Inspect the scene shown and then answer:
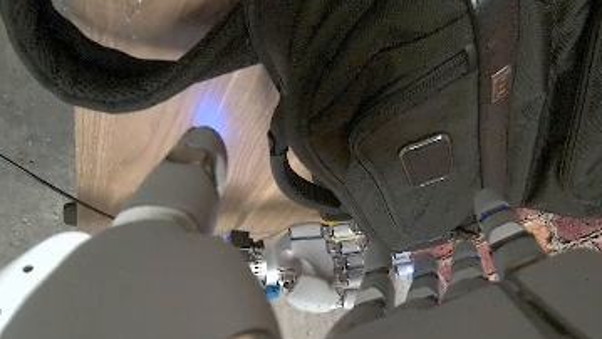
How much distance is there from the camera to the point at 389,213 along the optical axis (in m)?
0.309

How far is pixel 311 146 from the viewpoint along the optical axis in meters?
0.197

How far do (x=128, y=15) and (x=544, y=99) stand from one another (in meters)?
0.269

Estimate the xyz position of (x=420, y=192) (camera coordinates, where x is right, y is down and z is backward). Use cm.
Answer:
(9.7, 1.7, -29.3)

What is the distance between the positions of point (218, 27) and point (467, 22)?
14.7cm

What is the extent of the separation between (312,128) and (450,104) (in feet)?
0.267

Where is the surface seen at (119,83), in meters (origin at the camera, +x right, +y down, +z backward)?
(-0.101, -0.043, -0.231)

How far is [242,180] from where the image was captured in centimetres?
49.7

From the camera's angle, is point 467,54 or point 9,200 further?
point 9,200

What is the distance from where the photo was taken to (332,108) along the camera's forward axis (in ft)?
0.591

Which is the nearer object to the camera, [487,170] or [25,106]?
[487,170]

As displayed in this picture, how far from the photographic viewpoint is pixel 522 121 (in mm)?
237

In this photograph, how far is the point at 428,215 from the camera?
0.310 m

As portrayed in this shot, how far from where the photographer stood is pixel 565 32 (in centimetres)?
20.4

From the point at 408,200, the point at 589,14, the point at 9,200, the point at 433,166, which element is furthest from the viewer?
the point at 9,200

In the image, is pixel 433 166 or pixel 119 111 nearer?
pixel 119 111

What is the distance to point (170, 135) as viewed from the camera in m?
0.396

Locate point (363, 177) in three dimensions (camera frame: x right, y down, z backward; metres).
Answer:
(0.045, 0.006, -0.264)

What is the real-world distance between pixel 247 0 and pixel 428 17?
112 millimetres

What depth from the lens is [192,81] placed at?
9.55 inches

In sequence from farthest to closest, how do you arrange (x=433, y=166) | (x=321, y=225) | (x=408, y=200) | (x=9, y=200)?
(x=9, y=200) > (x=321, y=225) > (x=408, y=200) > (x=433, y=166)

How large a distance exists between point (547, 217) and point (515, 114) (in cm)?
57.3

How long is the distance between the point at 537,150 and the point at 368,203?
0.136 metres
